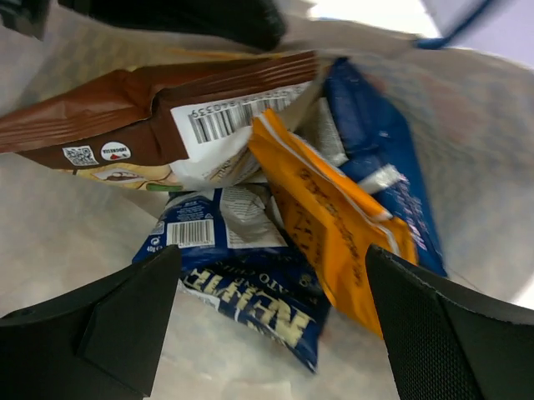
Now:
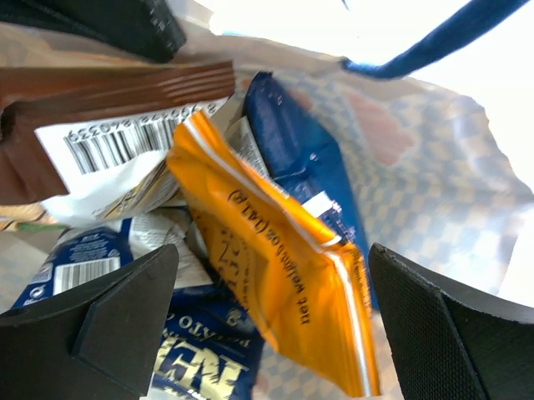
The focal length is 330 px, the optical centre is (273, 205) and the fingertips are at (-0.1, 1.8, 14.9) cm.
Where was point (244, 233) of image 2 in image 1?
[308, 206]
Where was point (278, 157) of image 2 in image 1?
[351, 133]
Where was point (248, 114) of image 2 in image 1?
[327, 95]
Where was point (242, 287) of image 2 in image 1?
[315, 250]
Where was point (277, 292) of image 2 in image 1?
[335, 257]
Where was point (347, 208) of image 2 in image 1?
[414, 183]
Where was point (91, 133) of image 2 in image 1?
[207, 111]
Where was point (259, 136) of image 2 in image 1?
[335, 114]
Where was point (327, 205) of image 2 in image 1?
[396, 178]
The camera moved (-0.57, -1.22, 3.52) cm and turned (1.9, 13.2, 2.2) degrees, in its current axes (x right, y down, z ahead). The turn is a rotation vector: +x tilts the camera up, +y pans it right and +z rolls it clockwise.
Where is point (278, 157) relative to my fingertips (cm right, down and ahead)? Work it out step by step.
Same point in image 1: (351, 133)
Lens distortion: small, but there's too little parallax to triangulate reliably
Depth by eye ≈ 19.3 cm
Right of the camera = (x - centre x) · depth / focal length = (278 - 273) · 19.3 / 330 = 0.3 cm
Down from the camera = (y - centre y) · depth / focal length = (157 - 205) · 19.3 / 330 = -2.8 cm
From the fingertips = (right, down, depth) - fingertips = (0.3, -2.8, 19.3) - (-0.1, 1.8, 14.9) = (0.4, -4.6, 4.4) cm
Is that point where the fingertips would close? no
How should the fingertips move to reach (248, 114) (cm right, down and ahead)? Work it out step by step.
Same point in image 1: (327, 95)
Lens distortion: small
Corrected for the turn = (327, 95) rotated by (-1.9, -13.2, -2.2) degrees = (246, 108)
Disparity in y = 108 - 114 = -6 px, too small to triangulate
Depth by eye ≈ 18.9 cm
Right of the camera = (x - centre x) · depth / focal length = (248 - 273) · 18.9 / 330 = -1.4 cm
Down from the camera = (y - centre y) · depth / focal length = (114 - 205) · 18.9 / 330 = -5.2 cm
From the fingertips = (right, down, depth) - fingertips = (-1.4, -5.2, 18.9) - (-0.1, 1.8, 14.9) = (-1.3, -7.0, 4.0) cm
Is that point where the fingertips would close? no
